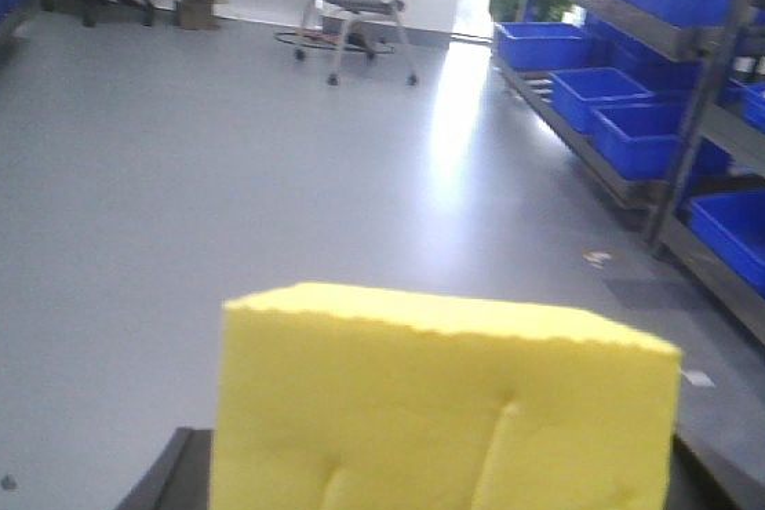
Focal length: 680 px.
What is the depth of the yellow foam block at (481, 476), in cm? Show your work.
Real span ≈ 5.3 cm
Edge pixels: (212, 456), (666, 491)
Apparent span = sqrt((666 - 212)^2 + (491 - 456)^2) = 455 px
Depth = focal length * real span / apparent span = 680 * 5.3 / 455 = 7.9 cm
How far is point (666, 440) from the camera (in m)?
0.081
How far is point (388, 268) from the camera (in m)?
2.169
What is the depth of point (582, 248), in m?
2.487
